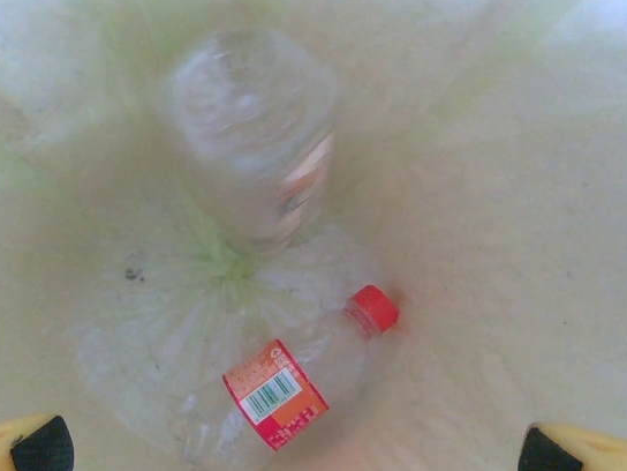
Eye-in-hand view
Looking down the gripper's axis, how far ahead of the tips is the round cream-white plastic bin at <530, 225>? approximately 25.2 cm
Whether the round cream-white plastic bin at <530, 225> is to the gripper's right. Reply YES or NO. YES
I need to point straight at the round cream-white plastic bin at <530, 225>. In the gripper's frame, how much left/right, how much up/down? right: 17.6 cm, down: 4.3 cm
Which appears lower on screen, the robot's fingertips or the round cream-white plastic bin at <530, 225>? the robot's fingertips
